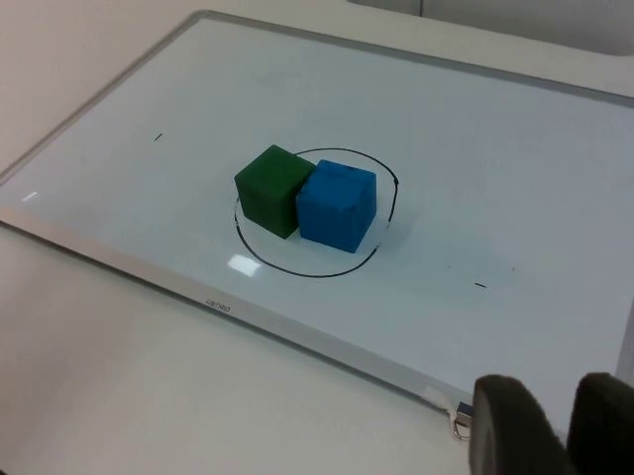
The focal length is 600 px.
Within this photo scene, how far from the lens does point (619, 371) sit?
422 mm

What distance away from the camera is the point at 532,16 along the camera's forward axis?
73.4 cm

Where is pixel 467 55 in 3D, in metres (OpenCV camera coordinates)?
(0.172, -0.227, 0.693)

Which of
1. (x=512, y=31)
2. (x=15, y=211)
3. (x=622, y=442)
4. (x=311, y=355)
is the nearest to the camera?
(x=622, y=442)

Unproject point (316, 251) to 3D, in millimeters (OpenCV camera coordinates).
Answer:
(1, -2, 513)

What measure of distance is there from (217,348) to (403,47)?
441 millimetres

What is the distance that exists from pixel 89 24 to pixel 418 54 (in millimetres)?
436

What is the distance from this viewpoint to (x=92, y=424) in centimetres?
42.9

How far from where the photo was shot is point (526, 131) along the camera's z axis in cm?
59.3

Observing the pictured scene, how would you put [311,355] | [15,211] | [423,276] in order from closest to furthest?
[311,355] → [423,276] → [15,211]

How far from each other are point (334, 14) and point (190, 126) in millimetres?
267

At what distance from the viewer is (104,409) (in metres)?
0.436

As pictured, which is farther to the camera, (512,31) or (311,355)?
(512,31)

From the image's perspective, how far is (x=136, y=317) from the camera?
0.487m

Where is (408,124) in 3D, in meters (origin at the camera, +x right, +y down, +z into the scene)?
(0.094, -0.133, 0.614)

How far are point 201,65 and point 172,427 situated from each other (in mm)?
452

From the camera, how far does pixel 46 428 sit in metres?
0.430

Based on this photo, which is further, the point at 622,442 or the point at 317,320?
the point at 317,320

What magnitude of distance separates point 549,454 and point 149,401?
39.0 centimetres

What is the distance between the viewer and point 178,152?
614mm

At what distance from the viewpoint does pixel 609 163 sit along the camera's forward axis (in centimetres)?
55.5

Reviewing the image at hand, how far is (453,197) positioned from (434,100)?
0.475 ft

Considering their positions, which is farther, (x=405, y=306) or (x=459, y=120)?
(x=459, y=120)
